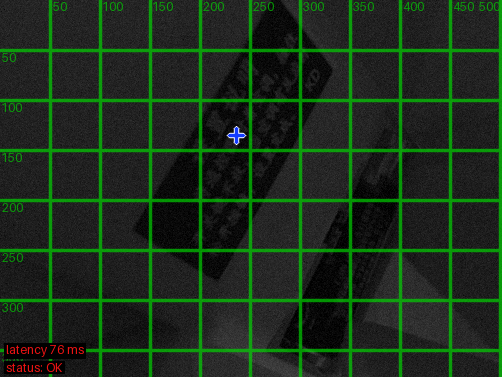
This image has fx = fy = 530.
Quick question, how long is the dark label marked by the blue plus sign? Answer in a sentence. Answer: My estimate is 3.7 cm.
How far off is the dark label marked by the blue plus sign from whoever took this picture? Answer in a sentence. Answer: It's 7.2 cm away.
